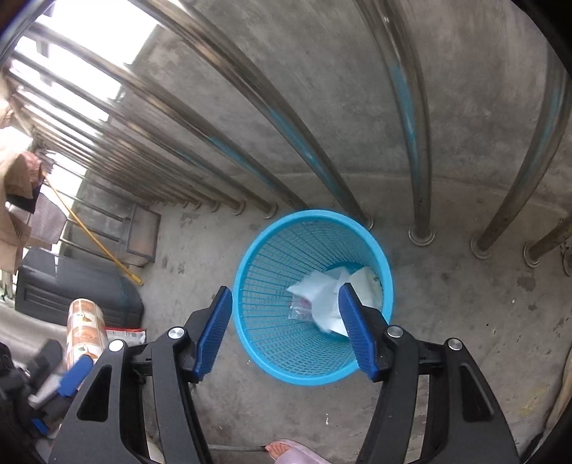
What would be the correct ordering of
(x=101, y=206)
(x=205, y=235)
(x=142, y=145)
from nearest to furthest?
(x=142, y=145), (x=205, y=235), (x=101, y=206)

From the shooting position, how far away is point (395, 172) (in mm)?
459

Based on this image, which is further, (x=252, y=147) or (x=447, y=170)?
(x=252, y=147)

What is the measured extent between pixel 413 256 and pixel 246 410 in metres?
0.605

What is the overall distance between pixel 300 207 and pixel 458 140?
0.388m

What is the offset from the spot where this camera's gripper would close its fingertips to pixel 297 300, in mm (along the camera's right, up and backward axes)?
(25, -93, -291)

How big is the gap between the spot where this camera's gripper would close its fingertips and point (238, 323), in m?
0.232

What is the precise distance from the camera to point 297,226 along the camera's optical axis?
1.144 feet

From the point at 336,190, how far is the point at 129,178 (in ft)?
3.552

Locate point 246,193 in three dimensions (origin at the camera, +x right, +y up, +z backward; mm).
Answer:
(-102, 112, -589)

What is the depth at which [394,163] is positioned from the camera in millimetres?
430

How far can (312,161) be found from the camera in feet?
0.959

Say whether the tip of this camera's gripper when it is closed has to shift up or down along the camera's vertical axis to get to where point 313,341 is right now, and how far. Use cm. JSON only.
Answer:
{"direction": "down", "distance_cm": 16.3}

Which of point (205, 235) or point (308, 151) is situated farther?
point (205, 235)

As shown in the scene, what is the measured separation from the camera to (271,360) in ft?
0.941

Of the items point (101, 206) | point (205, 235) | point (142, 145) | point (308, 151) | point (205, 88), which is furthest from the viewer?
point (101, 206)

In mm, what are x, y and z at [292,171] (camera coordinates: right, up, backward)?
(25, 190, -642)

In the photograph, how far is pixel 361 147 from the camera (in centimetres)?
42.9

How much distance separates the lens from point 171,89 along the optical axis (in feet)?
1.257

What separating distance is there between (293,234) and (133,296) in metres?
1.146

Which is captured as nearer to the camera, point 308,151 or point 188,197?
point 308,151

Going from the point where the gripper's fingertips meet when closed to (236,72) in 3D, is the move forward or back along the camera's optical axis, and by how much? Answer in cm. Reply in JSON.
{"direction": "forward", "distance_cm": 4.2}

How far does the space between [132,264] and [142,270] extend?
3.49 inches

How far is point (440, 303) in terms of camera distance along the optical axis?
0.336 meters

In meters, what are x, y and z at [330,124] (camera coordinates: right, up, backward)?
(0.093, 0.221, -0.395)

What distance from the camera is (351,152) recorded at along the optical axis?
46.0 cm

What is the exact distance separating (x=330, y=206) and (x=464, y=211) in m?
0.336
